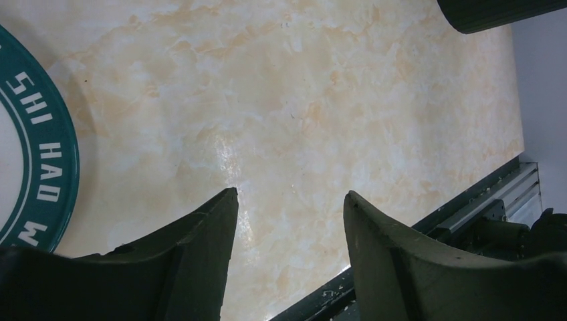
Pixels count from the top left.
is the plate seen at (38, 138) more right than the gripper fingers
nope
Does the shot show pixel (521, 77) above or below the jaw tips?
Pixel (521, 77) appears above the jaw tips in the shot.
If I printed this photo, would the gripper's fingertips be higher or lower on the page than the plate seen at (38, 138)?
In the photo, the gripper's fingertips appear lower than the plate seen at (38, 138).
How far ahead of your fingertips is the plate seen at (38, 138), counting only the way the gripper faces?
Something like 3.3 centimeters.
